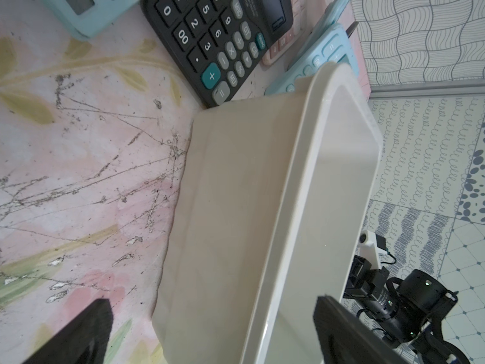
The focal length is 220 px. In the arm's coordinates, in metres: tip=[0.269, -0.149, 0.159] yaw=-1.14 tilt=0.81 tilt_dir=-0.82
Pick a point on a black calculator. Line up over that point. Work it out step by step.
Black calculator: at (216, 35)
Going straight down, the gripper lands at: (102, 219)
Gap right in the picture ≈ 0.115 m
Gap up in the picture ≈ 0.157 m
Picture right, in the arm's axes = (cos(yaw), sin(yaw)) = (cos(-1.14), sin(-1.14)) = (0.418, -0.909)
Picture up, in the arm's axes = (-sin(yaw), cos(yaw)) = (0.909, 0.418)
Move = gap right * picture right + gap up * picture up = 0.115 * (0.418, -0.909) + 0.157 * (0.909, 0.418) = (0.191, -0.039) m
New position = tip + move = (0.269, -0.149) + (0.191, -0.039) = (0.460, -0.188) m
Length of the move = sqrt(0.191^2 + (-0.039)^2) = 0.195 m
Lined up to begin with (within 0.02 m)? 0.195 >= 0.02, so no
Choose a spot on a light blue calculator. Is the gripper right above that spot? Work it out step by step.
Light blue calculator: at (331, 48)
Going straight down, the gripper lands at: (102, 219)
Gap right in the picture ≈ 0.265 m
Gap up in the picture ≈ 0.165 m
Picture right, in the arm's axes = (cos(yaw), sin(yaw)) = (cos(-1.14), sin(-1.14)) = (0.418, -0.909)
Picture up, in the arm's axes = (-sin(yaw), cos(yaw)) = (0.909, 0.418)
Move = gap right * picture right + gap up * picture up = 0.265 * (0.418, -0.909) + 0.165 * (0.909, 0.418) = (0.261, -0.172) m
New position = tip + move = (0.269, -0.149) + (0.261, -0.172) = (0.530, -0.321) m
Length of the move = sqrt(0.261^2 + (-0.172)^2) = 0.313 m
Lined up (within 0.02 m)? 0.313 >= 0.02, so no
